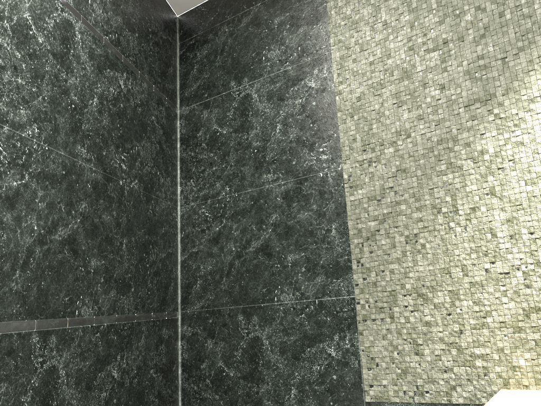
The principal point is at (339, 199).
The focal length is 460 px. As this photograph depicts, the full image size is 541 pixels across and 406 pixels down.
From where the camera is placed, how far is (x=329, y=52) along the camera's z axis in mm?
2136

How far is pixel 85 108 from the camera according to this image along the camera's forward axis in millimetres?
1732

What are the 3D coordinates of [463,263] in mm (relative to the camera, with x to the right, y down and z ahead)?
(450, 232, 1676)

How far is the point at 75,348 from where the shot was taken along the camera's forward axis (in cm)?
154

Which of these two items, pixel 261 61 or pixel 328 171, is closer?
pixel 328 171

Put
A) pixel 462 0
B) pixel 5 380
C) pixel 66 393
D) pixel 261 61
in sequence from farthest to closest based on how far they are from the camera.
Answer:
pixel 261 61
pixel 462 0
pixel 66 393
pixel 5 380

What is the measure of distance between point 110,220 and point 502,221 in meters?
1.50

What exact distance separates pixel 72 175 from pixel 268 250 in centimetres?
87

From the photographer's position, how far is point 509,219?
1.62 m

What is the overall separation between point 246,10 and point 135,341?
1728mm

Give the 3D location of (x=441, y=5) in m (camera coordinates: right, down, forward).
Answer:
(0.41, -0.79, 1.87)

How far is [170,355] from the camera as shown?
7.37ft

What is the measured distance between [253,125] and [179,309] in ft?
3.37

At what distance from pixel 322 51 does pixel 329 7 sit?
8.4 inches

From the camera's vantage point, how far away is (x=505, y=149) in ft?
5.44

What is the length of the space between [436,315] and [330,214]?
614mm

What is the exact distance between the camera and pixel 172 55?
2625 mm

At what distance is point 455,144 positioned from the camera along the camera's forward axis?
176cm

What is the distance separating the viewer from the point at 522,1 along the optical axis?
5.60 feet

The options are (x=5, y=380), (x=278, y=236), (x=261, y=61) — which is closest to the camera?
(x=5, y=380)

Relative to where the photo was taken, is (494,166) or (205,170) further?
(205,170)

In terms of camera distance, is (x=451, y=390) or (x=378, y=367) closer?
(x=451, y=390)

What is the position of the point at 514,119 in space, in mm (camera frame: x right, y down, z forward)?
(628, -289, 1660)
